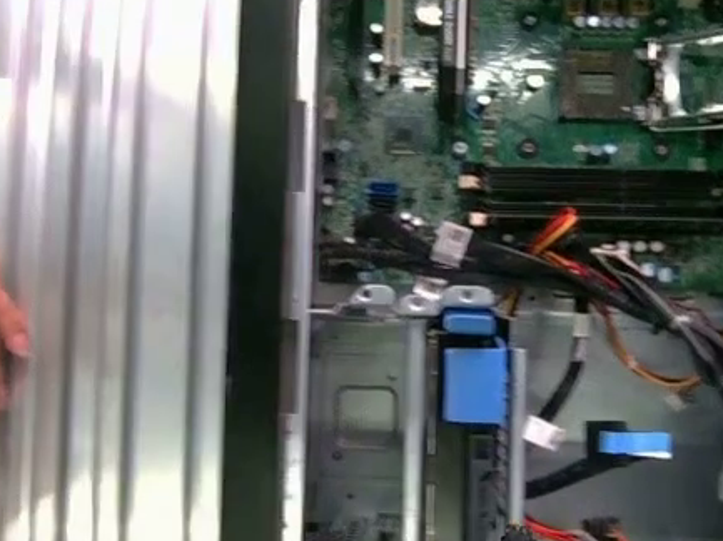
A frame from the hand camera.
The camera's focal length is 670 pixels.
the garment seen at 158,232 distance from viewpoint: No garment in this image
pixel 381,30 distance from viewpoint: 381 millimetres
